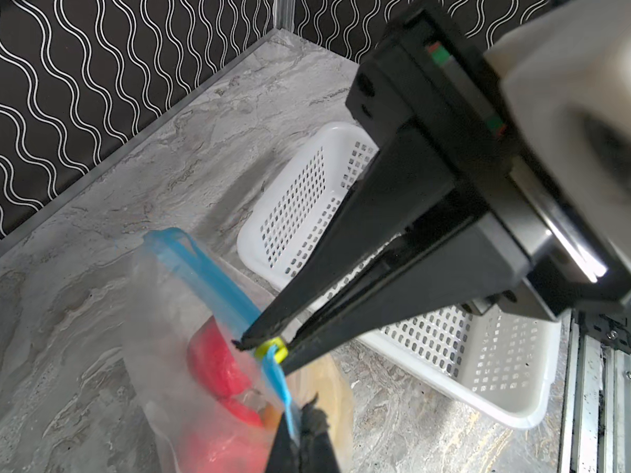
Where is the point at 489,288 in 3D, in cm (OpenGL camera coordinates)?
(4.7, -1.3, -9.6)

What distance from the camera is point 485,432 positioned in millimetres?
424

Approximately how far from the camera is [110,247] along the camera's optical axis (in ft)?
1.55

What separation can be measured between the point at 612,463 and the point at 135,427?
54.1 centimetres

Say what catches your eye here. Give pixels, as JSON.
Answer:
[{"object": "zip-top bag", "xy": [161, 328]}]

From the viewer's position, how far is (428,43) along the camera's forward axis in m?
0.10

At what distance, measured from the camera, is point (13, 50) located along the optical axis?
0.40 metres

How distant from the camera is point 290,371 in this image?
0.11 meters

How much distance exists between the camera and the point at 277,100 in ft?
2.24

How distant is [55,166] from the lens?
50.5cm

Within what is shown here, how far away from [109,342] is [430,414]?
0.39 meters

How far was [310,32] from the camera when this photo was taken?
2.835ft

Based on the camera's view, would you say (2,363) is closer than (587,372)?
Yes

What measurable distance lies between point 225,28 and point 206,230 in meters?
0.43

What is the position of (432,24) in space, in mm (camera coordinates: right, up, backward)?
(33, 56, -100)

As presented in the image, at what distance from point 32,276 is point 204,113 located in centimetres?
36.0

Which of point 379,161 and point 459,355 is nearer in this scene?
point 379,161

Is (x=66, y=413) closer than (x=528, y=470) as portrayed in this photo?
Yes
